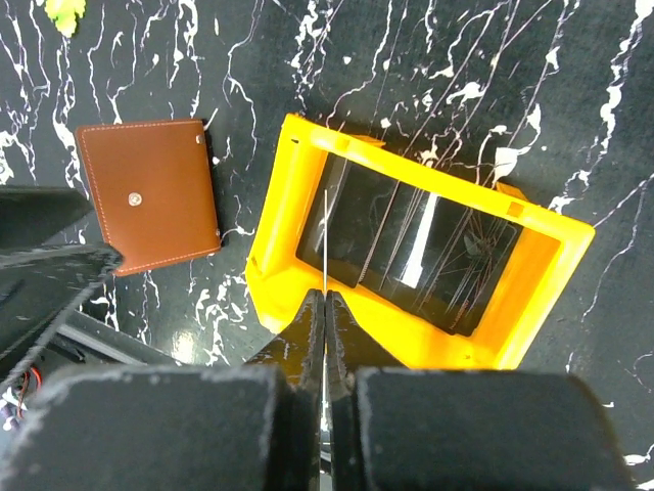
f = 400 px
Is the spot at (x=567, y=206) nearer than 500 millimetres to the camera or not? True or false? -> true
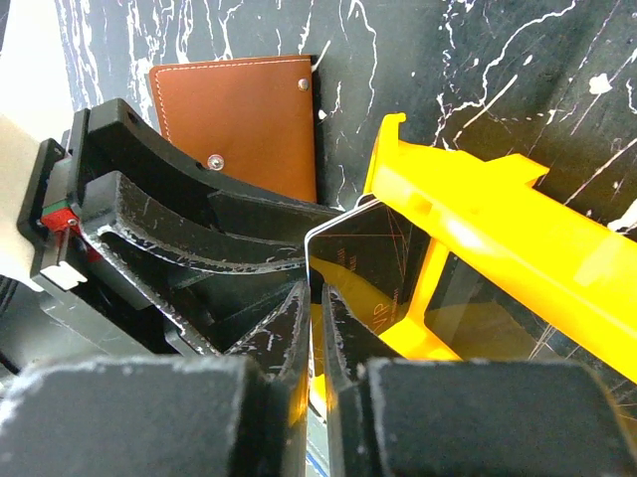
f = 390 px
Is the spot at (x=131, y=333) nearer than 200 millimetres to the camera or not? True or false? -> true
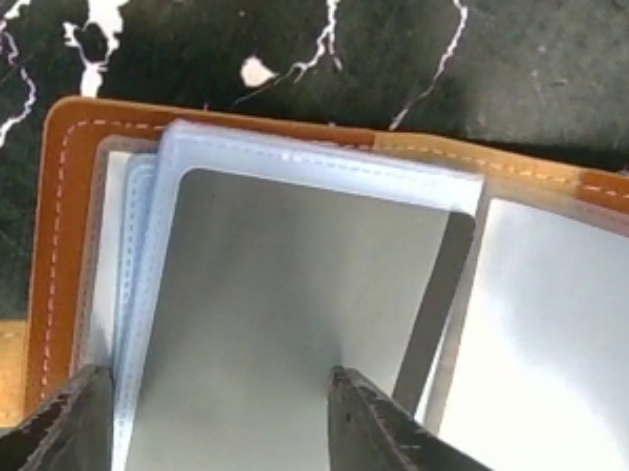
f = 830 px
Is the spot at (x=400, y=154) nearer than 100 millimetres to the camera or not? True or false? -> false
